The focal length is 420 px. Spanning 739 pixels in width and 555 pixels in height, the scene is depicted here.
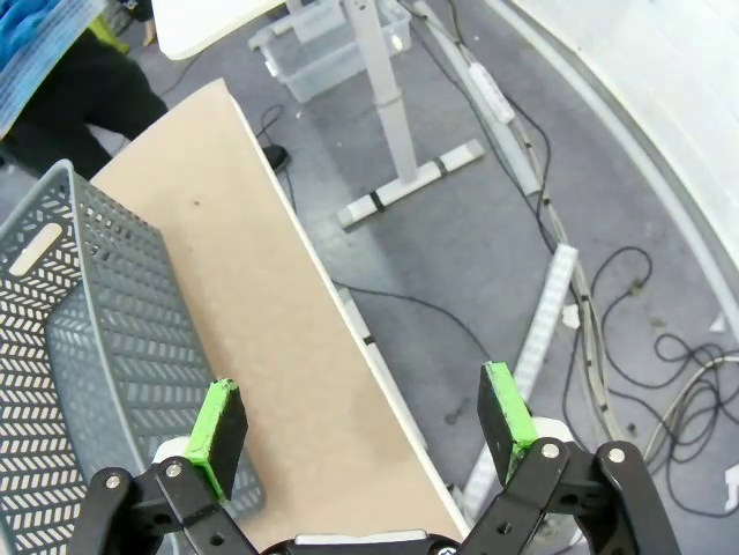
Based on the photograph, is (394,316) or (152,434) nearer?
(152,434)

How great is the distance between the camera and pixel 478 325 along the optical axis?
115.6 centimetres

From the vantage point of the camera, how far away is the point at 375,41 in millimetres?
663

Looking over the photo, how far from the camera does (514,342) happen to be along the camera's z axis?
44.24 inches

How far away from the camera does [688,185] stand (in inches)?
40.16

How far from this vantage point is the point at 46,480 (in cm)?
28.0

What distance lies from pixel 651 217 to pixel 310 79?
1.243 m

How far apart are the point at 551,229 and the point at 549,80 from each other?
57.8 cm

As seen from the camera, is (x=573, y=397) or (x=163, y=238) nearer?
(x=163, y=238)

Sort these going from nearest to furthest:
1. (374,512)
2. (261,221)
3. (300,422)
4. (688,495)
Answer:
(374,512)
(300,422)
(261,221)
(688,495)

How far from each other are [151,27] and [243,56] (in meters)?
0.752

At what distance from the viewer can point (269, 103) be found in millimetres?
1486

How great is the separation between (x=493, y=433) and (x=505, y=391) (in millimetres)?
13

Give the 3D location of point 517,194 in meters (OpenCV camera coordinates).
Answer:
(0.453, -0.290, 1.207)

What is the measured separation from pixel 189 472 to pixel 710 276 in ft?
4.788

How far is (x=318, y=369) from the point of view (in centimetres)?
29.8

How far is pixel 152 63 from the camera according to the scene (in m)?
1.746

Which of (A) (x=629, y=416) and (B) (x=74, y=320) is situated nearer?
(B) (x=74, y=320)

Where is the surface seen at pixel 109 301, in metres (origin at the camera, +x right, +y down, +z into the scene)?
(-0.164, 0.007, 0.229)

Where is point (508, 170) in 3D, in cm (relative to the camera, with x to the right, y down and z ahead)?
(43.5, -37.3, 122.9)

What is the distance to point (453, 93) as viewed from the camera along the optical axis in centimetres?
133.0

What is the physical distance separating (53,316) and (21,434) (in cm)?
14.5

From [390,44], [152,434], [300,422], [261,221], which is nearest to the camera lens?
[152,434]
